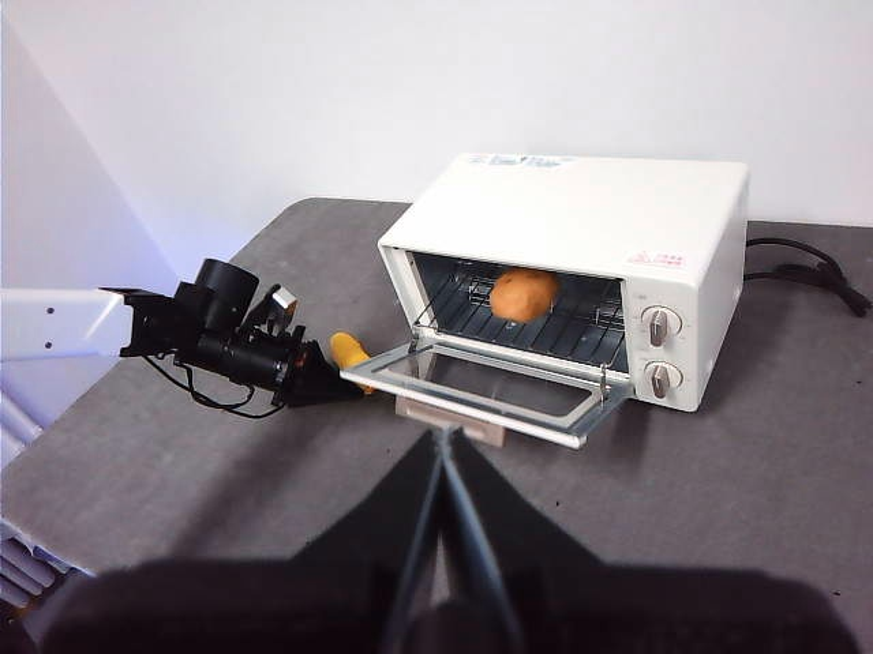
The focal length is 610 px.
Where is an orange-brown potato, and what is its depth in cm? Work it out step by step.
Pixel: (523, 293)
Endpoints: (492, 288), (552, 300)
Size in pixels = sqrt((552 - 492)^2 + (300 - 288)^2) = 61 px
Actual size: about 6.8 cm
Distance = focal length * actual size / size in pixels = 610 * 6.8 / 61 = 68.0 cm
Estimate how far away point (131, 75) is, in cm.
124.2
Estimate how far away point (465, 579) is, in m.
0.097
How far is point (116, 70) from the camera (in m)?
1.253
